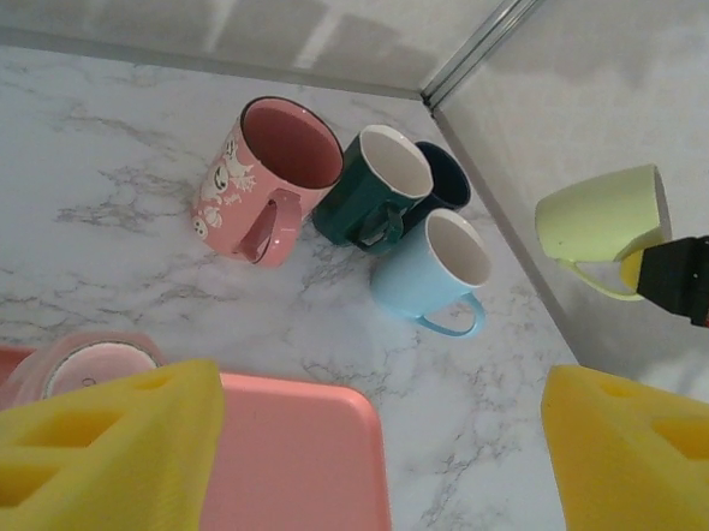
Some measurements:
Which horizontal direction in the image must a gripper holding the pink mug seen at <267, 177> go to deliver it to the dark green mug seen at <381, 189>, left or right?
right
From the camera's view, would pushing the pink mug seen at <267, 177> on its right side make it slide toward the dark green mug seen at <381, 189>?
no
